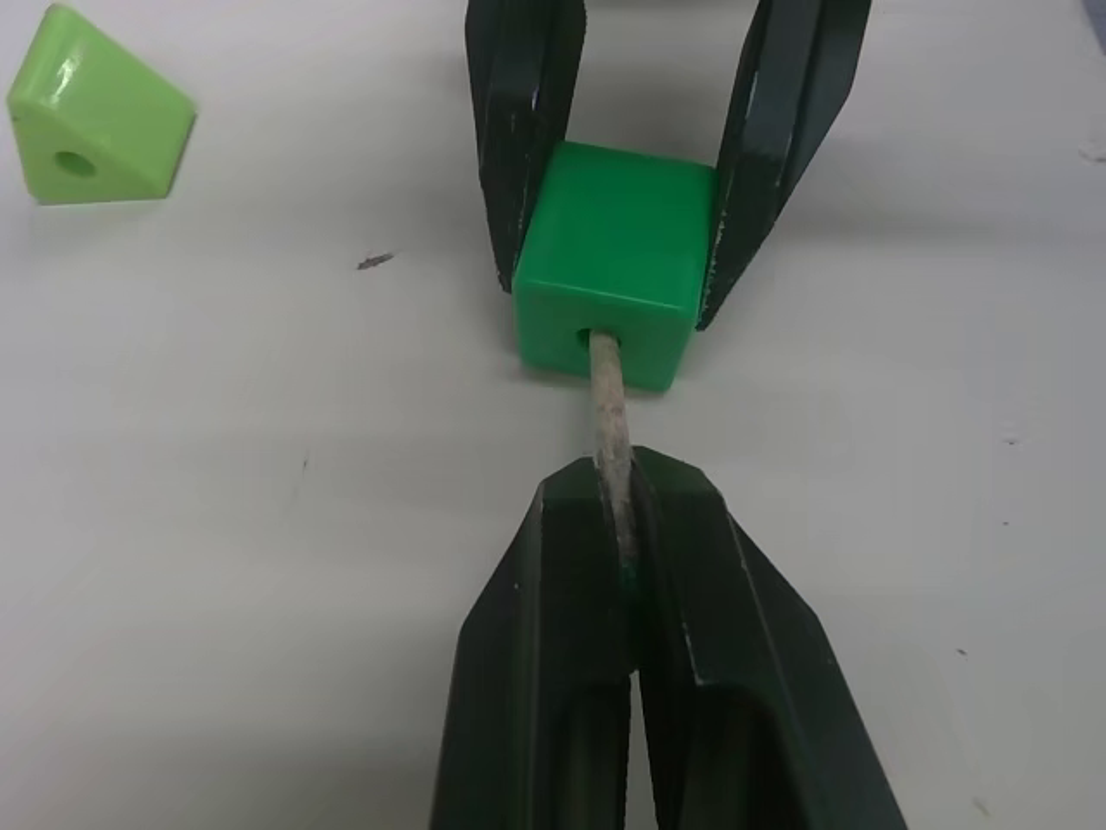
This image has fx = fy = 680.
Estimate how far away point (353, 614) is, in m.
0.111
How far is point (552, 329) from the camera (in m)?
0.115
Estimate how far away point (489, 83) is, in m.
0.109
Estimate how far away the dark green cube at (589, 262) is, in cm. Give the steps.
Physical size ~ 2.9 cm
Endpoints: (522, 252), (701, 281)
Size in pixels = sqrt((701 - 522)**2 + (281 - 252)**2) = 181 px
Depth = focal length * physical size / size in pixels = 680 * 2.9 / 181 = 10.9 cm
